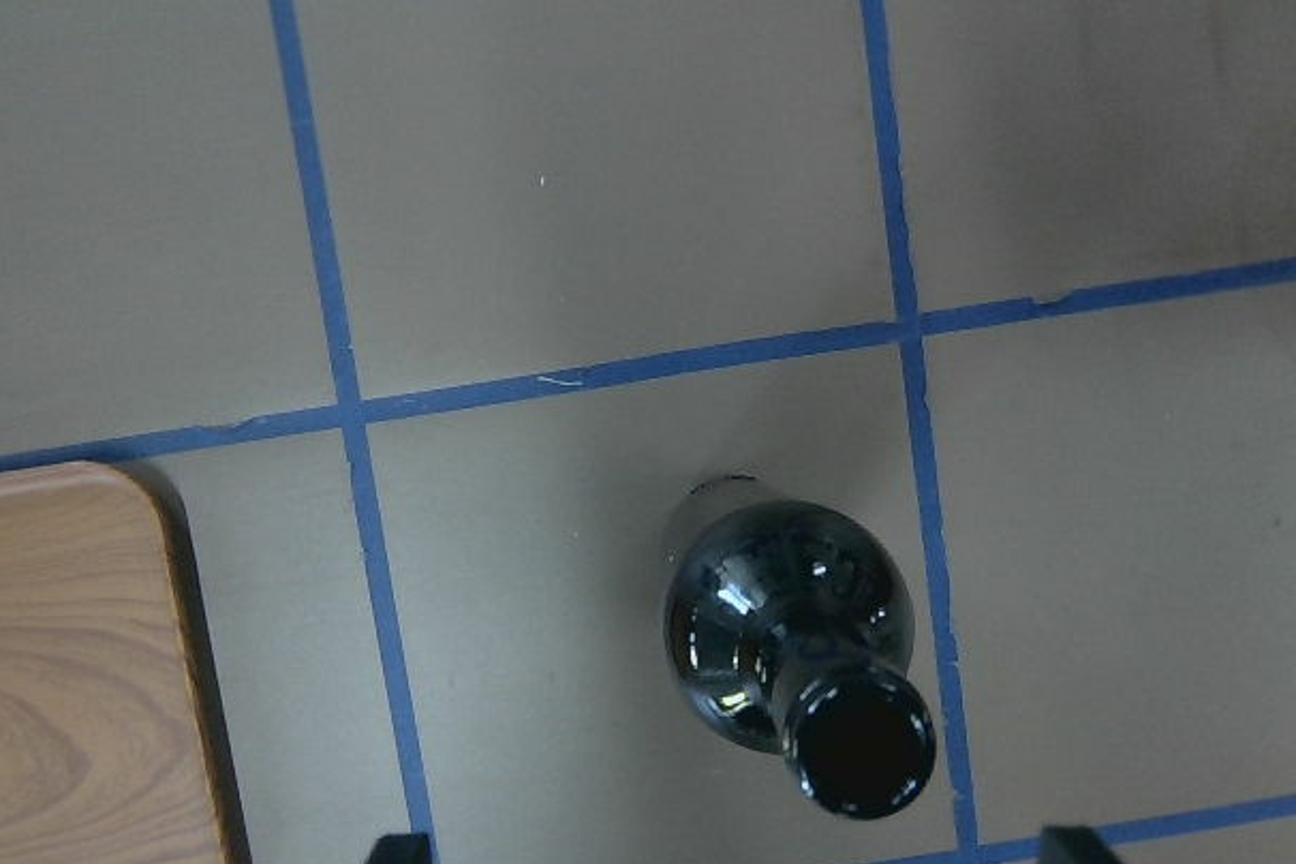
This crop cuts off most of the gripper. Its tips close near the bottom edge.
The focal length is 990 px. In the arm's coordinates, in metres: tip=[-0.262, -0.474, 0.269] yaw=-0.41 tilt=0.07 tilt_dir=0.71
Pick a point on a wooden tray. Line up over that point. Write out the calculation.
Wooden tray: pixel (97, 860)
Going straight down, the gripper lands at: (688, 683)
Gap right in the image ≈ -0.257 m
Gap up in the image ≈ -0.112 m
Image right, in the arm's axes = (cos(yaw), sin(yaw)) = (cos(-0.41), sin(-0.41)) = (0.917, -0.399)
Image up, in the arm's axes = (-sin(yaw), cos(yaw)) = (0.399, 0.917)
Move = gap right × image right + gap up × image up = -0.257 × (0.917, -0.399) + (-0.112) × (0.399, 0.917) = (-0.280, 0.000) m
Target = tip + move = (-0.262, -0.474) + (-0.280, 0.000) = (-0.542, -0.474) m
Distance to move = √((-0.280)² + 0.000²) = 0.280 m
Already lined up (within 0.02 m)? 0.280 ≥ 0.02, so no
